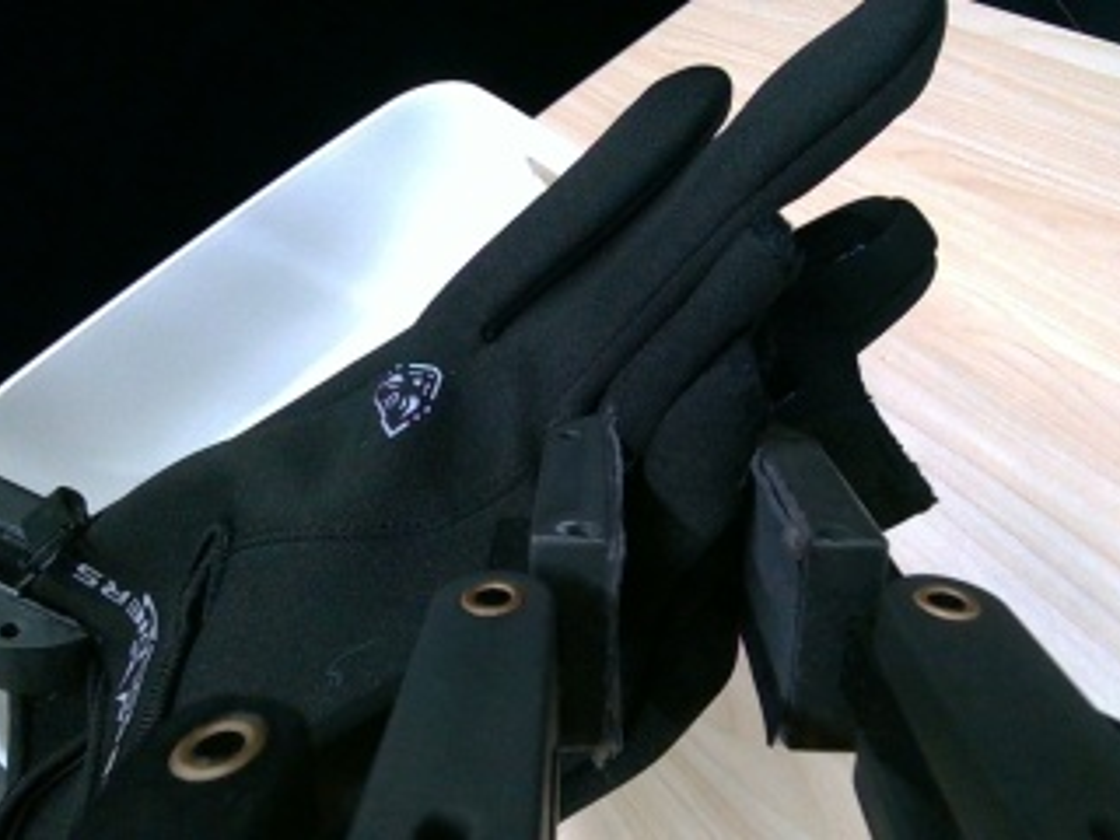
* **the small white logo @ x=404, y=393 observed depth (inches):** 5
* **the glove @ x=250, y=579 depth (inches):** 4
